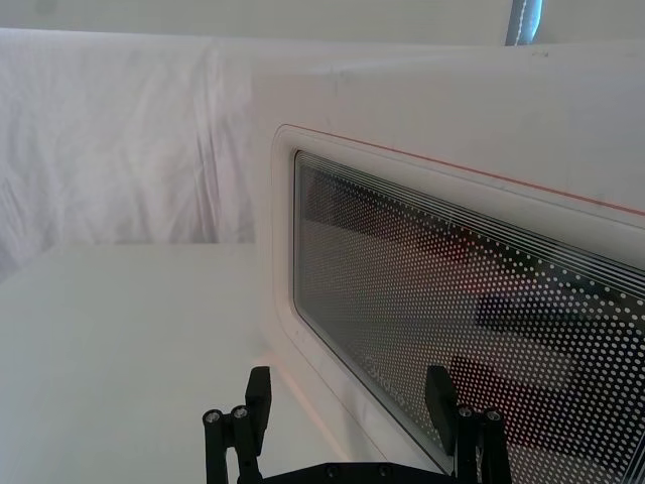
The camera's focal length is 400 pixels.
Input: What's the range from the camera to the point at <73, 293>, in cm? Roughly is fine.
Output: 48 centimetres.
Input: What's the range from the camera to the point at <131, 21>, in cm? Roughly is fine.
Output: 78 centimetres.
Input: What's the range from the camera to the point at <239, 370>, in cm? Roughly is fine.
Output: 36 centimetres.
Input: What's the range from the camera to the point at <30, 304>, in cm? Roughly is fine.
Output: 45 centimetres.
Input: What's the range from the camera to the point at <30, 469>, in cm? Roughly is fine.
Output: 27 centimetres.
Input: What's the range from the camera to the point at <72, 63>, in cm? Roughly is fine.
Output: 58 centimetres.
